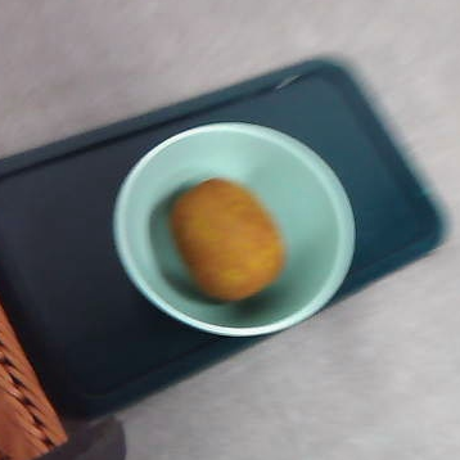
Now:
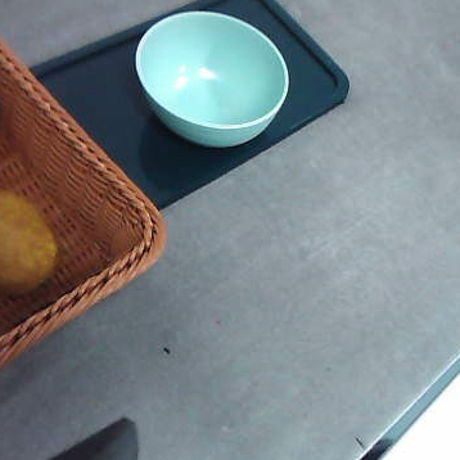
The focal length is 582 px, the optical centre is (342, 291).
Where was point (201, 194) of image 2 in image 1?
[192, 386]
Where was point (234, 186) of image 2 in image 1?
[244, 378]
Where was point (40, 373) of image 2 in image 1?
out of view
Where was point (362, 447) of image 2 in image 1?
out of view
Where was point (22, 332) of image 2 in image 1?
out of view
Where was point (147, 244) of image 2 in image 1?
out of view
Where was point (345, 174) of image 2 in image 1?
[413, 372]
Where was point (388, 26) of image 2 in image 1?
out of view
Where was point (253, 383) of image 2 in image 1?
out of view
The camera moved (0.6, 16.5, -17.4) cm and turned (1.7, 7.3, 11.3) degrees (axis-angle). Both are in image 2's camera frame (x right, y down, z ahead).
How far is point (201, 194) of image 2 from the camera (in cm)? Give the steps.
Same point in image 1: (192, 386)
Lens distortion: small
Without the rotation = (192, 386) rotated by (-1.7, -7.3, -11.3) degrees = (134, 444)
Disparity in y = 444 − 194 = 250 px
Pixels from centre = 444 − 291 = 153 px
Depth = (focal length × move down − pixels from centre × move ahead) / disparity = (582 × 16.5 − 153 × (-17.4)) / 250 = (9603 − (-2662.2)) / 250 = 12265.2 / 250 = 49.1 cm
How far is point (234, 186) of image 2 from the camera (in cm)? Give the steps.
Same point in image 1: (244, 378)
Lens distortion: small
Without the rotation = (244, 378) rotated by (-1.7, -7.3, -11.3) degrees = (187, 424)
Disparity in y = 424 − 186 = 238 px
Pixels from centre = 424 − 291 = 133 px
Depth = (focal length × move down − pixels from centre × move ahead) / disparity = (582 × 16.5 − 133 × (-17.4)) / 238 = (9603 − (-2314.2)) / 238 = 11917.2 / 238 = 50.1 cm
